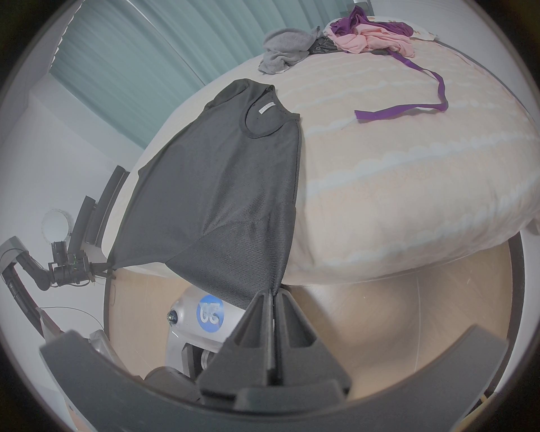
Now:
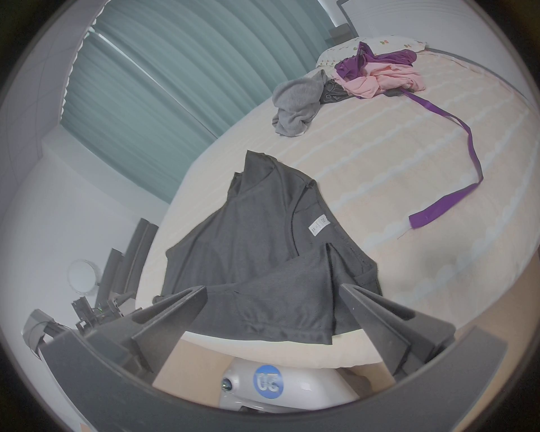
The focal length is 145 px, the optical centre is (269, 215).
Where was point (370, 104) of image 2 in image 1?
[354, 56]
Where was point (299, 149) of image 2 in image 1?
[274, 81]
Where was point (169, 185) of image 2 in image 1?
[150, 132]
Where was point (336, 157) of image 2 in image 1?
[304, 83]
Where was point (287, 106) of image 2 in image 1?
[273, 46]
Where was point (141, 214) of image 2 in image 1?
[118, 161]
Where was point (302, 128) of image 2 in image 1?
[282, 67]
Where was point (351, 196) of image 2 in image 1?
[306, 105]
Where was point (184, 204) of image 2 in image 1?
[159, 140]
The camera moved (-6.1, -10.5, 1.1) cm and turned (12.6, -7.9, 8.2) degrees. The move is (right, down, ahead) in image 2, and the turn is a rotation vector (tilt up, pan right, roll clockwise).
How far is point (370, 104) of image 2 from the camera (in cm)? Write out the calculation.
Same point in image 1: (354, 56)
Lens distortion: too large to triangulate
Depth ≈ 26.6 cm
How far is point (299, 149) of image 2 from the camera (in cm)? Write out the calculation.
Same point in image 1: (274, 81)
Lens distortion: too large to triangulate
Depth ≈ 34.0 cm
